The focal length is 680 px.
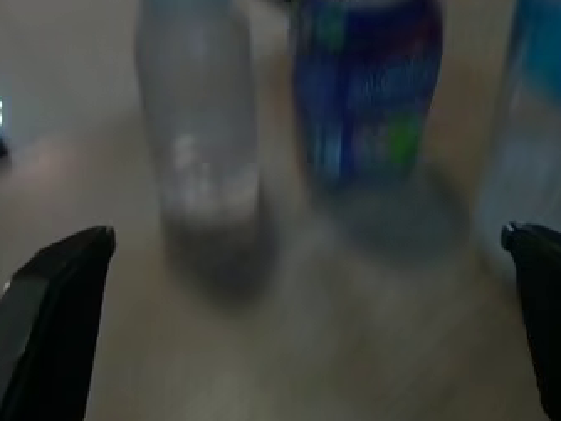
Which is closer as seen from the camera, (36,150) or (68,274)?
(68,274)

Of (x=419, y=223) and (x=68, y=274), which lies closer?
(x=68, y=274)

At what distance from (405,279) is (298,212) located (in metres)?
0.065

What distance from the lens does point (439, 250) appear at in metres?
0.326

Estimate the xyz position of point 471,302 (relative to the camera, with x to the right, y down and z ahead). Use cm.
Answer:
(8.1, 3.9, 30.1)

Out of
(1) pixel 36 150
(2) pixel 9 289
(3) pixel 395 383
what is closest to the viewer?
(2) pixel 9 289

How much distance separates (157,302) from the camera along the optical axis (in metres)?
0.298

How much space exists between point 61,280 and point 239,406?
185 millimetres

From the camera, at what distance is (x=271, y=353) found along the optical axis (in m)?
0.279

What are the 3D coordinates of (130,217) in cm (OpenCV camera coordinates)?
(-7.5, 0.3, 34.1)

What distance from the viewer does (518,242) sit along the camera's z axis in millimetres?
109

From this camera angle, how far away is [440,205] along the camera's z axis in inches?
13.82

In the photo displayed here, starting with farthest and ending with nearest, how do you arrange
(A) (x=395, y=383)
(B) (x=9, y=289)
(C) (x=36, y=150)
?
(C) (x=36, y=150) → (A) (x=395, y=383) → (B) (x=9, y=289)

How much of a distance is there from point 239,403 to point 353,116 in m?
0.153

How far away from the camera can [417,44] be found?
32.7 centimetres

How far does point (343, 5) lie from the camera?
11.94 inches

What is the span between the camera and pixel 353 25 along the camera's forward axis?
30.8cm

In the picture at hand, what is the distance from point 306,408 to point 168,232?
0.115 meters

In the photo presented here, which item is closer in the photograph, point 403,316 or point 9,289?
point 9,289

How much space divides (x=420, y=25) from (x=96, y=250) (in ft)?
0.846

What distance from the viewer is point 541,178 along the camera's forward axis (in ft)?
0.933

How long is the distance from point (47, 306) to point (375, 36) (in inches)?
10.25

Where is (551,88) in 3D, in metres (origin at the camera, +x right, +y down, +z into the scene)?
(0.100, -0.045, 0.250)
